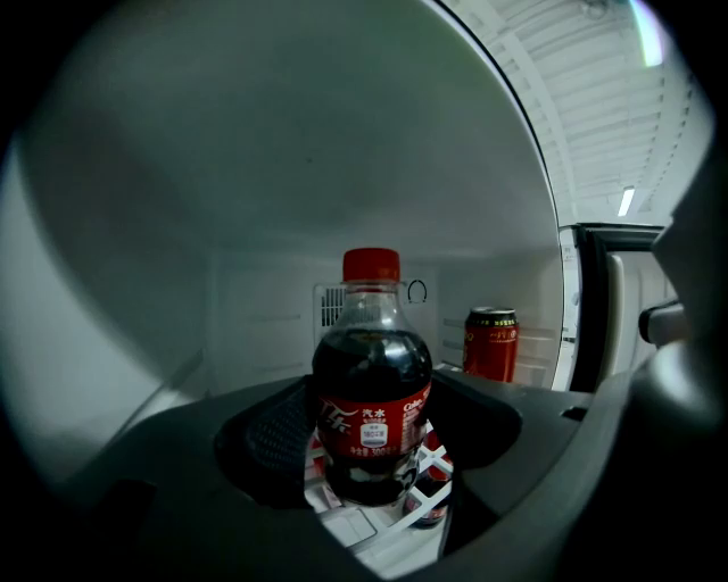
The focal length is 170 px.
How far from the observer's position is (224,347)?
140mm

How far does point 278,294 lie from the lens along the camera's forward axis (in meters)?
0.17

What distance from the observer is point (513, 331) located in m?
0.15

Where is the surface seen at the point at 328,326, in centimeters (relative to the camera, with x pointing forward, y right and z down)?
(20.3, -4.6, 4.6)

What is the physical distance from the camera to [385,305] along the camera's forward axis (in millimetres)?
74

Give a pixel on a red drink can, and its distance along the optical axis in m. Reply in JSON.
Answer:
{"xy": [490, 342], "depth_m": 0.155}

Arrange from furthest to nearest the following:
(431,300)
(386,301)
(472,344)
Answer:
(431,300)
(472,344)
(386,301)

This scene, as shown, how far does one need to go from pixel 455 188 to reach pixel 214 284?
0.21 meters

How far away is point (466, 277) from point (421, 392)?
0.801ft

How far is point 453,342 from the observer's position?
0.27m

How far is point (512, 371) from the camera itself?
0.517 feet

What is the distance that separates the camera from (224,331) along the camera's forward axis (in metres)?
0.14

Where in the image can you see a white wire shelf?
(430, 464)

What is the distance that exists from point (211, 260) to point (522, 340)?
38.0 cm

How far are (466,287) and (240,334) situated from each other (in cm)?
31.4

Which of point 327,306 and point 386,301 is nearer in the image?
point 386,301

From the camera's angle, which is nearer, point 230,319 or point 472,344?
point 230,319

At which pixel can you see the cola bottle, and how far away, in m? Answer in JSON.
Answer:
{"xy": [371, 388], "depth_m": 0.056}

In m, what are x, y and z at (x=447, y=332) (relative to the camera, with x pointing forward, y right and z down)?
(0.283, 0.144, 0.077)

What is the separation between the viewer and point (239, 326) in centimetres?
15.0
